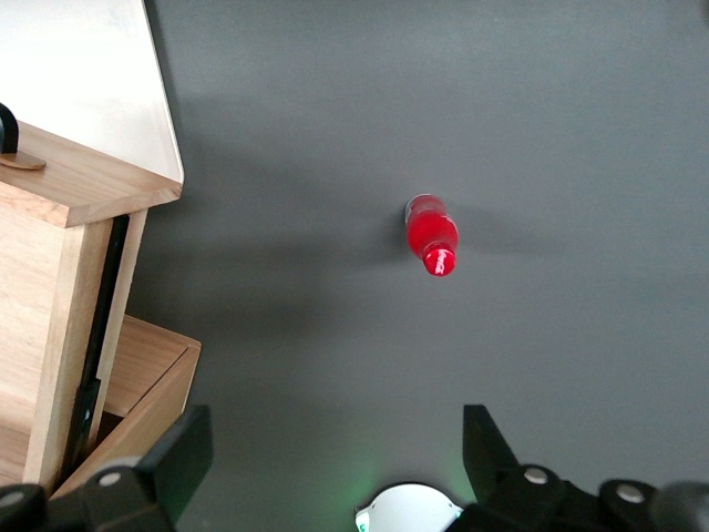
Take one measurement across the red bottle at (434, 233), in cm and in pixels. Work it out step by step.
True size ~ 5.1 cm
Edge pixels: (410, 246), (454, 224)
Size in pixels = sqrt((454 - 410)**2 + (246 - 224)**2) = 49 px
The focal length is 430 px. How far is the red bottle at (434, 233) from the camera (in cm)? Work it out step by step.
Depth = focal length * true size / size in pixels = 430 * 5.1 / 49 = 44.8 cm
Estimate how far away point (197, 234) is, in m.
0.58
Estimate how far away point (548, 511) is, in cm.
8.5
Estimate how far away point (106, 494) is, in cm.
9.3
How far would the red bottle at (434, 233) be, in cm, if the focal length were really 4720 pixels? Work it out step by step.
Depth = focal length * true size / size in pixels = 4720 * 5.1 / 49 = 491.3 cm
